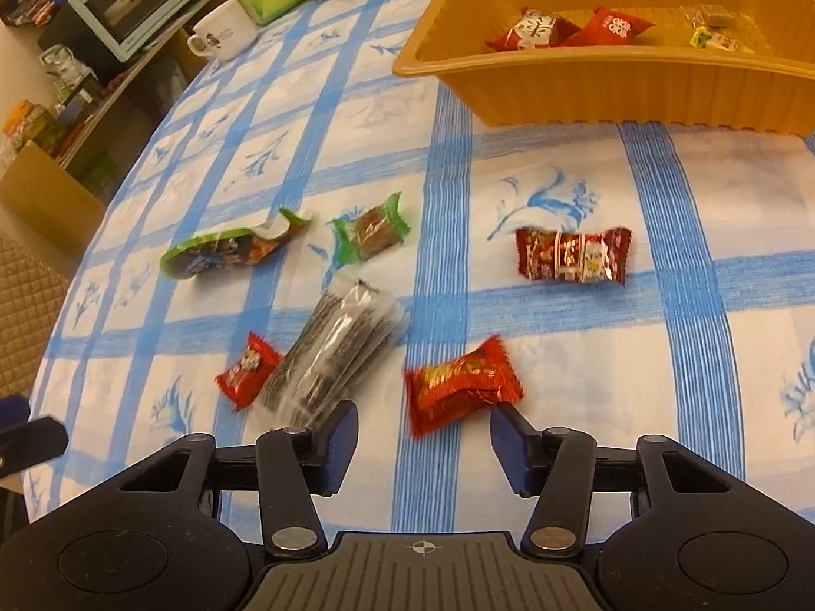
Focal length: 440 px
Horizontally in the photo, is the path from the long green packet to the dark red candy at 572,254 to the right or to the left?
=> Right.
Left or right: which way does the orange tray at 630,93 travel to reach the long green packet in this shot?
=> Left.
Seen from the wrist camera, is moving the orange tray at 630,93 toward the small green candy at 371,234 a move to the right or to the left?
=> Left.
